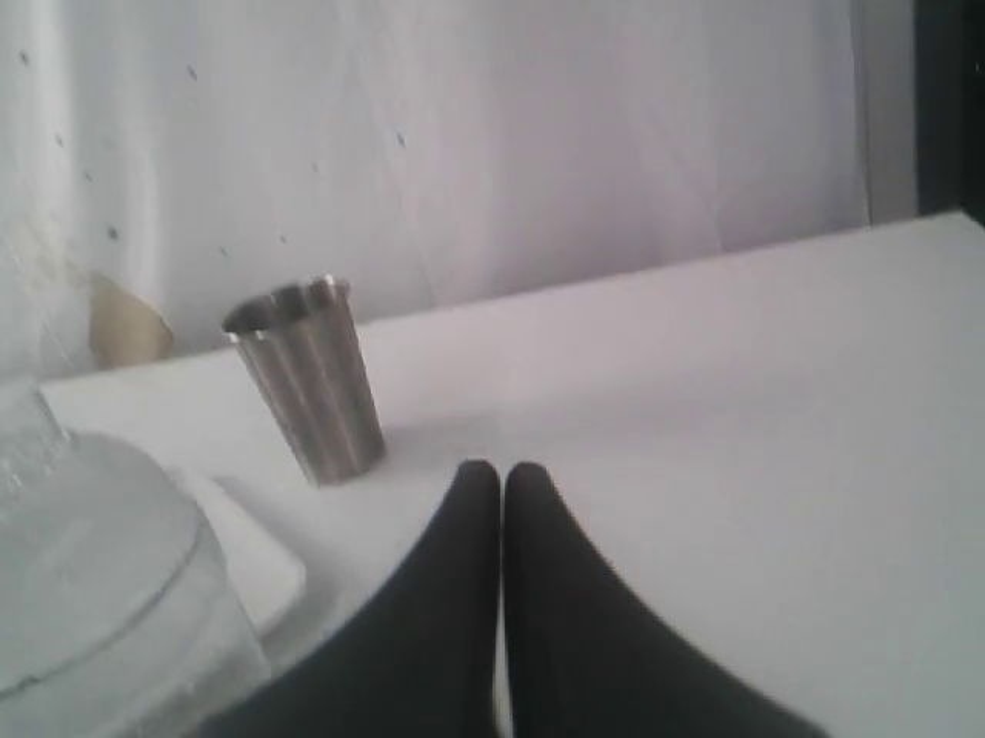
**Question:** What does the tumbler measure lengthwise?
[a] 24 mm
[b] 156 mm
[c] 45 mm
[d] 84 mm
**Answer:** [b] 156 mm

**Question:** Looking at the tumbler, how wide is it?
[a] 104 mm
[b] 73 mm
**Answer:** [b] 73 mm

